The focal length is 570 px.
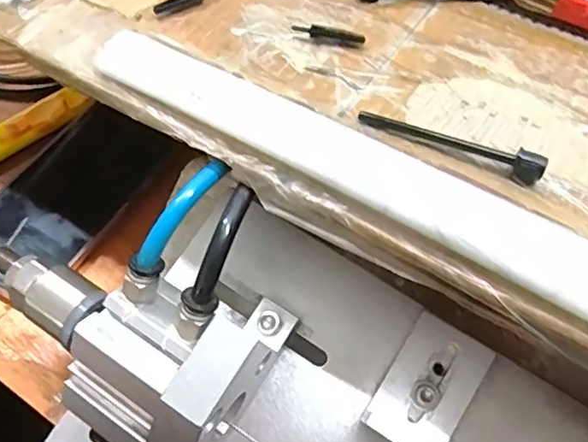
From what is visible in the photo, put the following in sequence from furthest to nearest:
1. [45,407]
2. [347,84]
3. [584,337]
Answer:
[45,407] → [347,84] → [584,337]

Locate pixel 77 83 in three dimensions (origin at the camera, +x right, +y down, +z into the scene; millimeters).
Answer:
(-99, -63, 258)

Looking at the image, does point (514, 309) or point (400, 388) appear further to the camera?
point (400, 388)

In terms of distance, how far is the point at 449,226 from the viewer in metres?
0.200

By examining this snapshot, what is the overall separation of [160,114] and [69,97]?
0.682 ft

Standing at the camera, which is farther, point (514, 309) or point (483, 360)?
point (483, 360)

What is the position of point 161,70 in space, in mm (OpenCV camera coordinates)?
(-56, -64, 241)

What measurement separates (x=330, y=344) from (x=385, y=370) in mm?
29

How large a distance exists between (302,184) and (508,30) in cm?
13.6

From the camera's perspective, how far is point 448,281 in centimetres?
20.2

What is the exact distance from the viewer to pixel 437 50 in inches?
10.36

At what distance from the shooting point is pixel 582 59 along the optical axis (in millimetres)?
261

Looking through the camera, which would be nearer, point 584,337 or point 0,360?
point 584,337

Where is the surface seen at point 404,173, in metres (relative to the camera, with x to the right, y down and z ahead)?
(0.041, -0.018, 0.212)

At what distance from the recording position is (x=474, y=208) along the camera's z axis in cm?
20.3

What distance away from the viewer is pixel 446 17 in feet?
0.908

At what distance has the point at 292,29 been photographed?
26.9cm

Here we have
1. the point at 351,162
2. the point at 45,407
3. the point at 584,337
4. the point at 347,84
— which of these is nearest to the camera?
the point at 584,337

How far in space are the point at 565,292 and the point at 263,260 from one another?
14.7 centimetres

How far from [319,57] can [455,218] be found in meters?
0.105

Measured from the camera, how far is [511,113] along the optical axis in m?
0.244

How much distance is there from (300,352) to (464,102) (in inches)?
5.44

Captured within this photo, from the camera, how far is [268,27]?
0.273m
